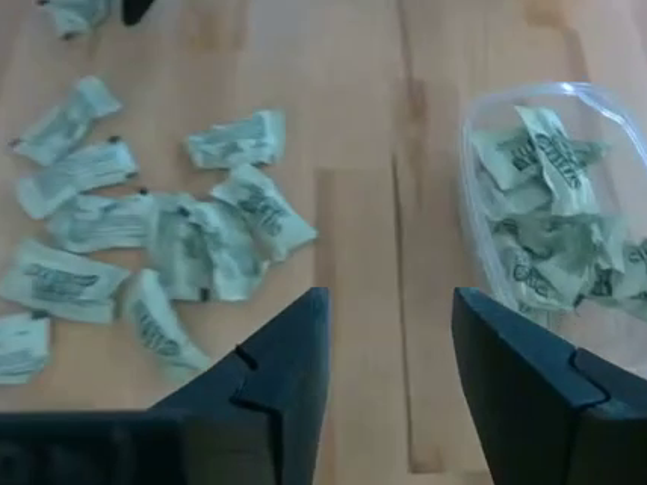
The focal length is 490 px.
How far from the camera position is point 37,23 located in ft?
0.990

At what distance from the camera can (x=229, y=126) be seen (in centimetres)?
27.4

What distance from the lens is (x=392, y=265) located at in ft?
0.831

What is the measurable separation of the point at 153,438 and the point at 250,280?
0.207 m

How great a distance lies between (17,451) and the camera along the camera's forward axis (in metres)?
0.036

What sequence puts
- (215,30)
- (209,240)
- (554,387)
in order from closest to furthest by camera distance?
(554,387), (209,240), (215,30)

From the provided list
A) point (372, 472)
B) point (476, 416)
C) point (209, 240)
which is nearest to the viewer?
point (476, 416)

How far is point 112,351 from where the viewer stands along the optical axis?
235 mm

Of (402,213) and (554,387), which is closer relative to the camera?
(554,387)

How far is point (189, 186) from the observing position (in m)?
0.265

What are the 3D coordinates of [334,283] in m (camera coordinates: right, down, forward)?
(0.006, 0.020, 0.249)

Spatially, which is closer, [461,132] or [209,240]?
[209,240]

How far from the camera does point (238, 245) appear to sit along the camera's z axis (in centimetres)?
24.7

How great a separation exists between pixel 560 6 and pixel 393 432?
29.5 centimetres

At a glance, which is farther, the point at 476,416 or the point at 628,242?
the point at 628,242

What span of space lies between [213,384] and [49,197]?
22.4cm

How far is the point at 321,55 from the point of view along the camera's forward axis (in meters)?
0.299

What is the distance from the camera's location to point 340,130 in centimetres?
28.1

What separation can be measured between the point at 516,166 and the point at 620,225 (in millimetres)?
54

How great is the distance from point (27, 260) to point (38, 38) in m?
0.143

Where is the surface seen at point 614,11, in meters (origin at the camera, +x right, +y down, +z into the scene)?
(0.201, -0.160, 0.321)

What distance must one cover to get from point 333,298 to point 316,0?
197mm

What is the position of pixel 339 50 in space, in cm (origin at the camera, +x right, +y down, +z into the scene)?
(1.0, -11.8, 30.1)
